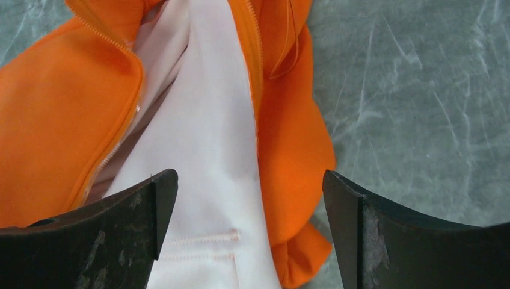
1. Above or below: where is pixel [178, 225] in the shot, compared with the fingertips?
below
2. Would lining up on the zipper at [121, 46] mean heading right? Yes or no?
no
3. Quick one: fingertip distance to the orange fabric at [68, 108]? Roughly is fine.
21 centimetres
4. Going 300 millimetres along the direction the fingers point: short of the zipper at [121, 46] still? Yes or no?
no
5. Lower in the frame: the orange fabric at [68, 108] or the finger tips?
the finger tips
